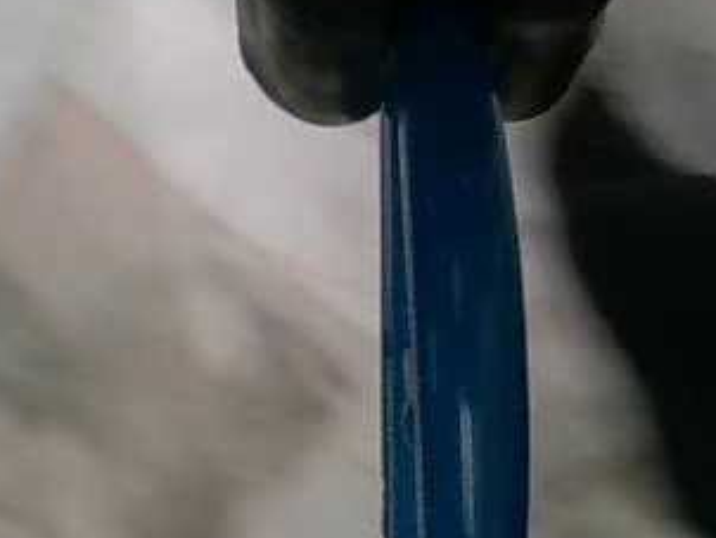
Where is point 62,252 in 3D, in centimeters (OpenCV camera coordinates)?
(-19.9, -1.3, 65.2)

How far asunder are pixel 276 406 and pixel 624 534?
0.29 meters

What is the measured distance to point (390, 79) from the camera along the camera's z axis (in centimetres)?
7.8

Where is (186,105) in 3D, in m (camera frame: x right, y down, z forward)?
(-0.114, -0.110, 0.627)

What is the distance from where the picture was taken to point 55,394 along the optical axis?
2.237 feet

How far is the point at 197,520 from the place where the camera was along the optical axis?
0.72 meters

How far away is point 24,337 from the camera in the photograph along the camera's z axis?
2.193 feet

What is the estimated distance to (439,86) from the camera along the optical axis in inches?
2.99

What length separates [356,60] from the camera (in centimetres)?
7.7

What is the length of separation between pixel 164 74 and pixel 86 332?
188mm

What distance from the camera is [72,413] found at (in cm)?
68.7

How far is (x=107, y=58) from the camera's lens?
61.5 cm

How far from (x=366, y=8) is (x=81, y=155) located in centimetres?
59.5

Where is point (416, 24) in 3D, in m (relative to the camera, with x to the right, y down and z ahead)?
(0.005, -0.020, 0.076)

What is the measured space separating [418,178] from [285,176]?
1.879ft

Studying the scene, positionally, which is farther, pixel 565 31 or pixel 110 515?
pixel 110 515

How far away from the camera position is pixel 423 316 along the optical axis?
0.07 m

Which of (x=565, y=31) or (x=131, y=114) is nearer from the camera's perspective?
(x=565, y=31)

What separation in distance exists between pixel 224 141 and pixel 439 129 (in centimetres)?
57.3

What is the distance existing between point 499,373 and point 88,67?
1.941 ft
